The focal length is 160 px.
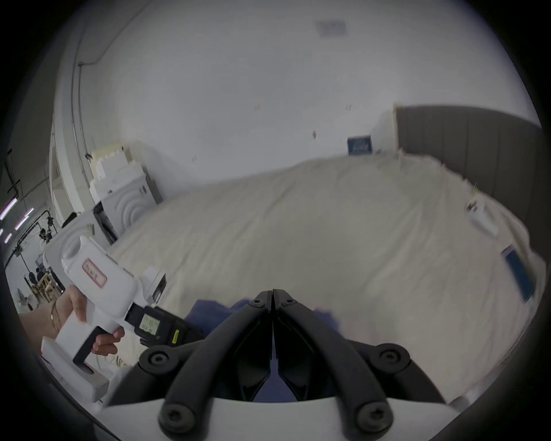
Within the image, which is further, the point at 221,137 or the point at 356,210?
the point at 221,137

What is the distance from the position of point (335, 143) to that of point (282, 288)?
1.06 m

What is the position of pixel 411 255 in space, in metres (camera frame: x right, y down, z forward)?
(0.259, 0.065, 0.236)

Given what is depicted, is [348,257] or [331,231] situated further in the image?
[331,231]

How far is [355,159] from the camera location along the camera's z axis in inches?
32.77

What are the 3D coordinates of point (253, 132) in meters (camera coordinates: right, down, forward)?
(-0.160, -0.636, 1.052)

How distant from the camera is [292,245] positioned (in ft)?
1.21

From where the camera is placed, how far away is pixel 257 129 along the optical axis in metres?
1.04

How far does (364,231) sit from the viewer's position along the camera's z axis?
1.098 feet

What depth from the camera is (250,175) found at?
1.23 meters

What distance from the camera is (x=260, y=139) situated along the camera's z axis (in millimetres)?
1077

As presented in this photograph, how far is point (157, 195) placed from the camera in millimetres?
1422

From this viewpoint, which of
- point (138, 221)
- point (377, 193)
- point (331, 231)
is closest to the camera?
point (331, 231)

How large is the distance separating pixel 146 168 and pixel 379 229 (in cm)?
201.1

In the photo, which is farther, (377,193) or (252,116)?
(252,116)

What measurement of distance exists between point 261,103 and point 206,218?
0.87m

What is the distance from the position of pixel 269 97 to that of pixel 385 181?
919 millimetres

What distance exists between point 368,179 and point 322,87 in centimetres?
76.6

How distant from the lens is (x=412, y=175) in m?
0.47

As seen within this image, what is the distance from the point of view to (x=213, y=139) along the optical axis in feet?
3.67

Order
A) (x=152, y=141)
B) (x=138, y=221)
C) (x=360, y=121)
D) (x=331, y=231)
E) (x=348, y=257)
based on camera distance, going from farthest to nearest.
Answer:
(x=152, y=141), (x=138, y=221), (x=360, y=121), (x=331, y=231), (x=348, y=257)

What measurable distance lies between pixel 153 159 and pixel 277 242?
5.471 ft

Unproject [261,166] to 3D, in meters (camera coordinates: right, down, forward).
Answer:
(-0.108, -0.408, 1.184)
